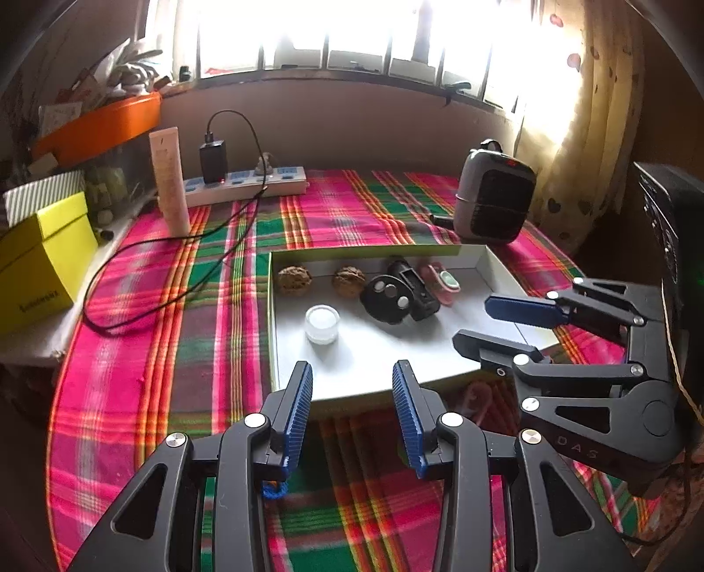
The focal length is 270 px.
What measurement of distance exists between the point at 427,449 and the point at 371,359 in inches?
5.42

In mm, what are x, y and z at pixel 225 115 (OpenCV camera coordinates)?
(-264, -385, 427)

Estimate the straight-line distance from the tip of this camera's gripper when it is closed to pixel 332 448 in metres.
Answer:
0.069

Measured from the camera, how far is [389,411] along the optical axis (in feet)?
0.587

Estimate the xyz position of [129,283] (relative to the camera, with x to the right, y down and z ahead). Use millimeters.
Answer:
(-255, -18, 234)

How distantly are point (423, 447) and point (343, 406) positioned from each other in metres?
0.093

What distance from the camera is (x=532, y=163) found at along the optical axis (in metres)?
0.595

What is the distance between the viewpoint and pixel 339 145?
0.538 meters

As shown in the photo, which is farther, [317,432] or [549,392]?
[317,432]

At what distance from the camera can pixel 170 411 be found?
15.4 cm

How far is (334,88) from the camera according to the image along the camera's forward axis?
44.9cm

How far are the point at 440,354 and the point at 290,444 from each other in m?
0.172

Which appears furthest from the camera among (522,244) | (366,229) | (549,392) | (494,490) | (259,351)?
(522,244)

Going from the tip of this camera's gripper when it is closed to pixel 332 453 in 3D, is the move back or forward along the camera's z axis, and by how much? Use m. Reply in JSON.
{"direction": "forward", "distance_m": 0.024}

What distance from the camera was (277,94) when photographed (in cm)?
43.2

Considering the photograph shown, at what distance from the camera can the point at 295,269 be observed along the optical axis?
0.229 metres

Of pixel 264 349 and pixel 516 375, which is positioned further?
pixel 264 349

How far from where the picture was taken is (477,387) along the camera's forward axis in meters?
0.178

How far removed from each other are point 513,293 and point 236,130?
58.1cm

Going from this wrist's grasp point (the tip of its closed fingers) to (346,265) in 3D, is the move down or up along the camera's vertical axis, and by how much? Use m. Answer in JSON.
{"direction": "up", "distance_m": 0.067}

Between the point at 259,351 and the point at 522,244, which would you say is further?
the point at 522,244

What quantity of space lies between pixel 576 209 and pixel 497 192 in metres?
0.637

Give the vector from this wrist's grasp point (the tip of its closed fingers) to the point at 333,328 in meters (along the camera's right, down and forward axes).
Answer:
(-0.014, -0.013, 0.076)

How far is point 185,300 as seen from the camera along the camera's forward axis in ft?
0.753

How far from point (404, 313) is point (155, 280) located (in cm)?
26.4

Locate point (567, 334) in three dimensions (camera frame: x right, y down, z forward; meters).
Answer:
(0.259, 0.043, 0.248)

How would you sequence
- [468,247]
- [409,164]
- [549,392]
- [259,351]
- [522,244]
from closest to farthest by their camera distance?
[549,392]
[259,351]
[468,247]
[522,244]
[409,164]
